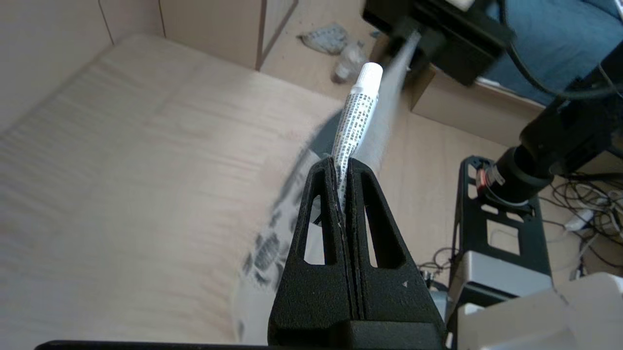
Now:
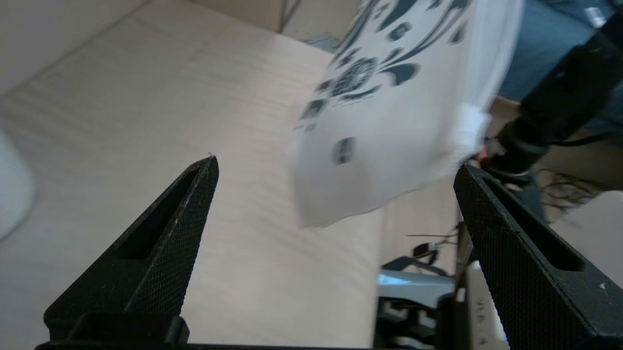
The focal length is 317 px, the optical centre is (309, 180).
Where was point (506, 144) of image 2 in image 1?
[505, 173]
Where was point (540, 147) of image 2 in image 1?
[541, 179]
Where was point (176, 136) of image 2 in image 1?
[137, 210]
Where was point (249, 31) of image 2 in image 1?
[226, 70]
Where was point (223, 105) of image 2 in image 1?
[190, 167]
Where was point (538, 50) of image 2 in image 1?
[554, 46]
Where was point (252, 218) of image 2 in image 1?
[210, 307]
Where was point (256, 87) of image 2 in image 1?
[227, 142]
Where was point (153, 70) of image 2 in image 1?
[118, 127]
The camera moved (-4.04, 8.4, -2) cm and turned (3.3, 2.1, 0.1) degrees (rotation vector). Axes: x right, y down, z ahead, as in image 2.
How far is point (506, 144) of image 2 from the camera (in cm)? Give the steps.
In image 1: (505, 173)
Lens distortion: small
Without the rotation = (505, 173) rotated by (-3.3, -2.1, -0.1) degrees = (489, 191)
Disparity in y = 191 - 144 = 47 px
Pixels from centre = 191 - 180 = 11 px
Depth = (focal length * move down - pixels from centre * move ahead) / disparity = (317 * 8.4 - 11 * (-2)) / 47 = (2662.8 - (-22)) / 47 = 2684.8 / 47 = 57.1 cm
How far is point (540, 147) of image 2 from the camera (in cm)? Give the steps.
In image 1: (541, 179)
Lens distortion: small
Without the rotation = (541, 179) rotated by (-3.3, -2.1, -0.1) degrees = (524, 197)
Disparity in y = 197 - 147 = 50 px
Pixels from centre = 197 - 180 = 17 px
Depth = (focal length * move down - pixels from centre * move ahead) / disparity = (317 * 8.4 - 17 * (-2)) / 50 = (2662.8 - (-34)) / 50 = 2696.8 / 50 = 53.9 cm
